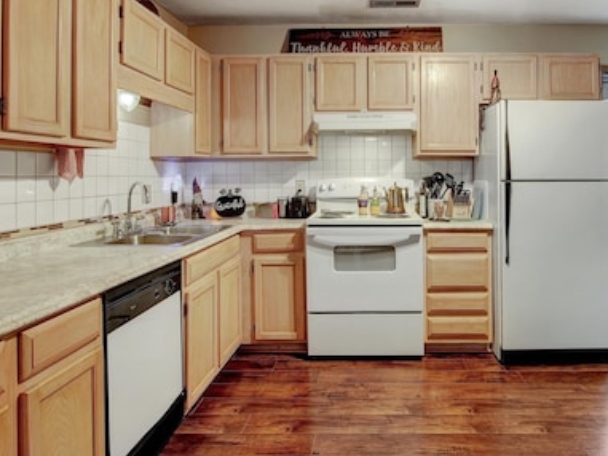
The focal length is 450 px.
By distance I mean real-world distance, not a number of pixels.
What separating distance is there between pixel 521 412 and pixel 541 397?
0.23 meters

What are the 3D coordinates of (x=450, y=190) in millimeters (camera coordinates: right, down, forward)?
(1140, -292, 3355)

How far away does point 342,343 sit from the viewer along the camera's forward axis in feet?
10.4

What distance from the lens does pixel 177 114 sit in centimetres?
330

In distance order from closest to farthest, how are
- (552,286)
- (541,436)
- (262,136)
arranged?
(541,436) → (552,286) → (262,136)

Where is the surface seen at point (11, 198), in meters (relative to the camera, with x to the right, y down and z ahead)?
(-1.24, -0.14, 2.16)

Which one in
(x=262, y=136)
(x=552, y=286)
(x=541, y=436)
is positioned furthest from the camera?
(x=262, y=136)

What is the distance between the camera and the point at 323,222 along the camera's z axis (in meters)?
3.12

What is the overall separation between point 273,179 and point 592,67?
8.72 ft

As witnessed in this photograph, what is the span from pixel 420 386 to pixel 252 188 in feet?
6.65

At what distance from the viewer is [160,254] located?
214cm

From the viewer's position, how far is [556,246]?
2807 mm

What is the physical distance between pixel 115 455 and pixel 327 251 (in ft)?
5.46

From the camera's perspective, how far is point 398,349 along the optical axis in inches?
122

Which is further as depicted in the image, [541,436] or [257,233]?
[257,233]

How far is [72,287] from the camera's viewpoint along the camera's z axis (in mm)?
1580

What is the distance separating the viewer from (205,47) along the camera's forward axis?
3729 millimetres

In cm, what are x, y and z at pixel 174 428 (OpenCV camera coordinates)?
(-61, 97, 243)

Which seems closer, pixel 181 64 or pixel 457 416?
pixel 457 416

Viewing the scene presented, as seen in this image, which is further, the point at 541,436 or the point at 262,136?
the point at 262,136

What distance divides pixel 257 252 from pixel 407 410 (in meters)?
1.45

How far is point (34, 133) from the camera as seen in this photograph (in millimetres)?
1802

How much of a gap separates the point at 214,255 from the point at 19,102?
4.35 ft
